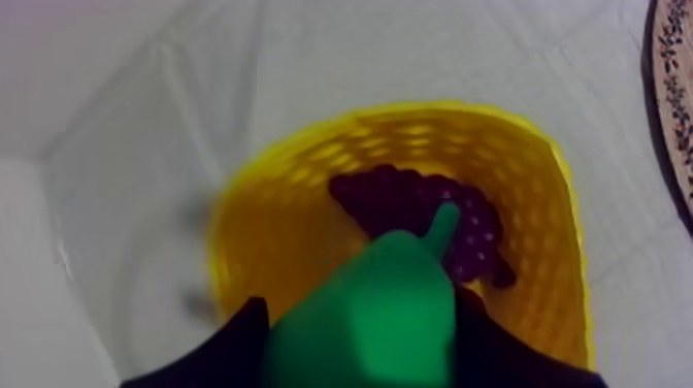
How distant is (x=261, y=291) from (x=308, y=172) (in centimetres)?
7.9

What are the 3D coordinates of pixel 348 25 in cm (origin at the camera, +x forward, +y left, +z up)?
(30.2, -0.1, 13.9)

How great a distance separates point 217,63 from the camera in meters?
0.331

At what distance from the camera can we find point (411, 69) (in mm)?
290

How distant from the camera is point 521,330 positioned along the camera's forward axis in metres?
0.233

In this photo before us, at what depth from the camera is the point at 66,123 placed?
374 millimetres

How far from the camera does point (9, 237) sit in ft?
1.014

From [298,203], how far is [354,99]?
0.317 ft

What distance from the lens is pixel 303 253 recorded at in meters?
0.275

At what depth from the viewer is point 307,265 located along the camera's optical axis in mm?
279

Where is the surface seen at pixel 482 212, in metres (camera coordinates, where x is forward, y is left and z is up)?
(0.236, -0.083, -0.009)

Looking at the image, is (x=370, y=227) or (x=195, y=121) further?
(x=195, y=121)

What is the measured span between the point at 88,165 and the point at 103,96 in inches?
3.07

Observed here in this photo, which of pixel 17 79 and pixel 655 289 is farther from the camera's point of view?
pixel 17 79

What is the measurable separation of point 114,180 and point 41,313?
166mm

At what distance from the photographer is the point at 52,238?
366mm

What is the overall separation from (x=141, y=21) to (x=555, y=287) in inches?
15.93

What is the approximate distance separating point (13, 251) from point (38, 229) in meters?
0.049

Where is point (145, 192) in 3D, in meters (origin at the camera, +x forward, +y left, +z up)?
(0.351, 0.194, 0.005)

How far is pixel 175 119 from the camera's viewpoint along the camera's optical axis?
1.121 ft
